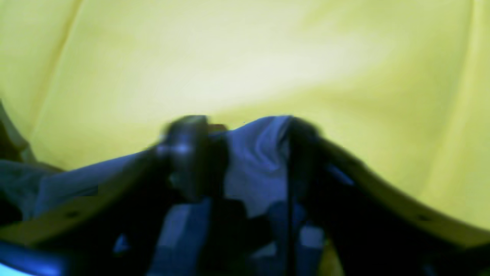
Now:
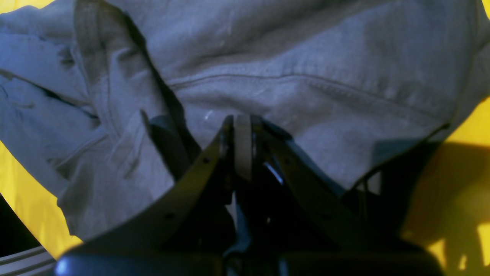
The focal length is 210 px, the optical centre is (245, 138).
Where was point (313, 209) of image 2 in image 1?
on the gripper
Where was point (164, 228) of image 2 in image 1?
on the gripper
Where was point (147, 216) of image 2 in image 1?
on the gripper
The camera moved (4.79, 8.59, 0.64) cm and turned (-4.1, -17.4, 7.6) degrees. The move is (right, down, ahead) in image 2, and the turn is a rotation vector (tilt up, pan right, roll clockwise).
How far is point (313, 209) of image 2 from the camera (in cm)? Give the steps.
Match in image 1: it moves with the camera, so can't triangulate
Estimated depth ~ 6.0 cm
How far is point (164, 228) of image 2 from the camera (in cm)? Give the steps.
Match in image 1: it moves with the camera, so can't triangulate
Estimated depth ~ 5.2 cm
